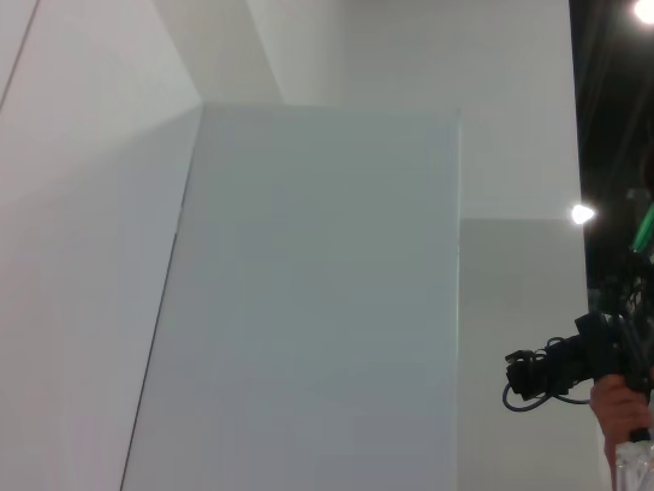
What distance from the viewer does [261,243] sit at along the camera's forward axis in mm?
1005

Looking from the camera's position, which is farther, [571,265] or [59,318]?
[571,265]

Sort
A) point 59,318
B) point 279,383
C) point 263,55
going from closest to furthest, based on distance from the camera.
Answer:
point 59,318
point 279,383
point 263,55

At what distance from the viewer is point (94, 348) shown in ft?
2.634

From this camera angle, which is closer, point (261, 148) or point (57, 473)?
point (57, 473)

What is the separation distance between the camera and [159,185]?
96.5 cm

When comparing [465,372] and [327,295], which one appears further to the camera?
[465,372]

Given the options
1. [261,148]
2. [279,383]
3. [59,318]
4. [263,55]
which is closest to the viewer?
[59,318]

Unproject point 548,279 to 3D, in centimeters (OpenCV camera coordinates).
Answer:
(60.2, 9.3, 198.4)

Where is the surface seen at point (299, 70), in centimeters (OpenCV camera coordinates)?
(-6.7, -43.6, 182.7)

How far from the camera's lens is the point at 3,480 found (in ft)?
2.114

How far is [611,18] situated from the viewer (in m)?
3.567

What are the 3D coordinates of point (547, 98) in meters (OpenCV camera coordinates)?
(0.681, -0.456, 2.263)

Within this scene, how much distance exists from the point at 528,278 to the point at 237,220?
1.184 m

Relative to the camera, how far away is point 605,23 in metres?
3.604

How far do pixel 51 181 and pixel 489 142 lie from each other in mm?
1691

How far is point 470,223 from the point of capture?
2081 mm

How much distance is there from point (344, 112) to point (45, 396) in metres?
0.600

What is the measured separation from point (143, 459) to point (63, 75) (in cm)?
45.2

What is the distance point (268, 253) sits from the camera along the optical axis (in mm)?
997

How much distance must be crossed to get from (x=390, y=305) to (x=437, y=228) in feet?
0.434

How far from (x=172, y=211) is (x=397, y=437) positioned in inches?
16.81

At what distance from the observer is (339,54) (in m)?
2.404
